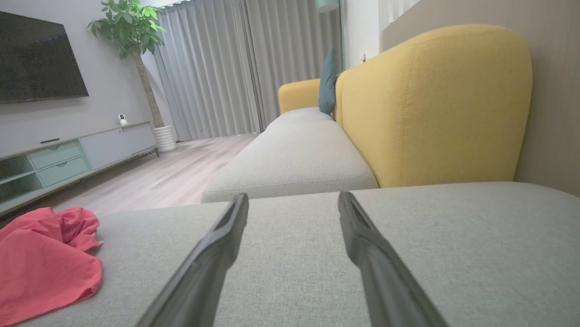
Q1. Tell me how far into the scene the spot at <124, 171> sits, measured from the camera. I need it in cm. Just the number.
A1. 255

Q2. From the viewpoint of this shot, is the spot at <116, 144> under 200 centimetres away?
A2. No.

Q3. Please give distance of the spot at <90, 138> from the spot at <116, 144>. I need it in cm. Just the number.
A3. 29

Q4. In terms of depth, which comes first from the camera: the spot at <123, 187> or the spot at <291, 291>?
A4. spot at <291, 291>

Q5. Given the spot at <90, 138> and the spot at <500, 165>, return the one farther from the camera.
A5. spot at <90, 138>

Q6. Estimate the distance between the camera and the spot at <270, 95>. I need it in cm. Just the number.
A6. 363

